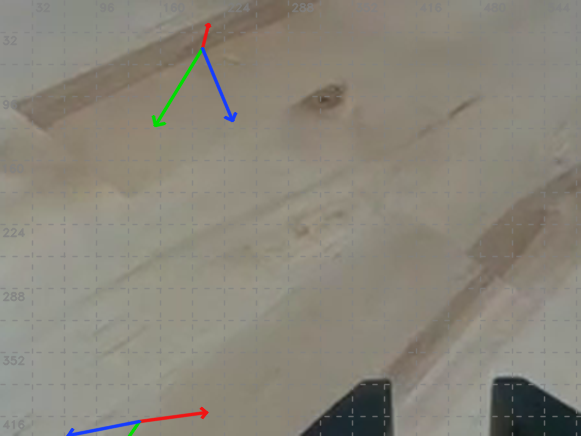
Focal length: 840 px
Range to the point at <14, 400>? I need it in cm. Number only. 15.8
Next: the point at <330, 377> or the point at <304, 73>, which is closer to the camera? point at <330, 377>
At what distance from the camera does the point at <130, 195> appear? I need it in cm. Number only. 20.0
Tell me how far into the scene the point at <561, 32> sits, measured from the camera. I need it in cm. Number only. 28.7
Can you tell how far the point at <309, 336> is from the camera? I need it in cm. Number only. 17.8
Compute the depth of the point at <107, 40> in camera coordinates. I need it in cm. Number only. 24.4
